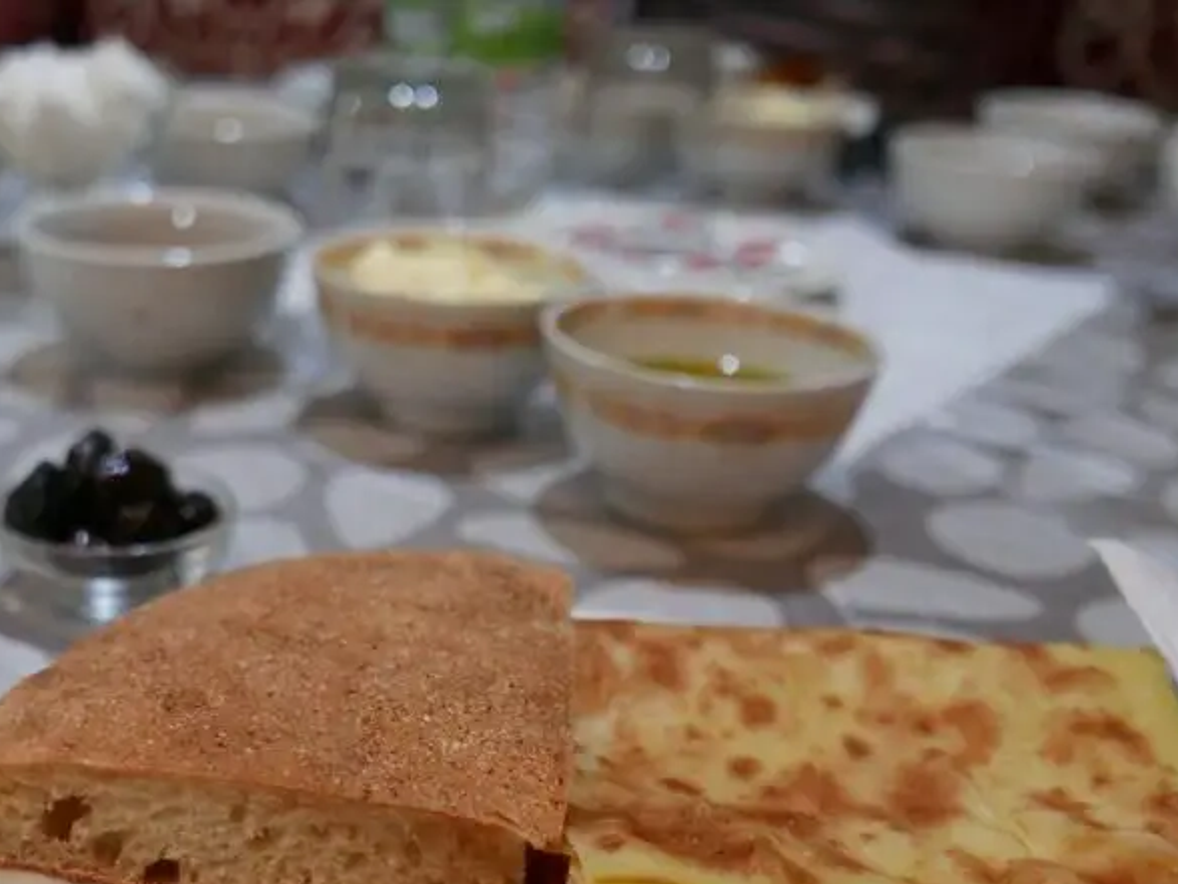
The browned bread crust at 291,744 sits 35.2 cm from the camera.
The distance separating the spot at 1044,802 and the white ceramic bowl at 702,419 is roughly 17.9 cm.
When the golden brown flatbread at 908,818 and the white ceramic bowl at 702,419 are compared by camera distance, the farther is the white ceramic bowl.
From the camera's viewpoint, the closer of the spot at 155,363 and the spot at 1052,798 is the spot at 1052,798.
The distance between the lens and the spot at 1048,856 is 34.3 cm.
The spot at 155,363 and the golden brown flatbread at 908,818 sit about 34.1 cm from each other.
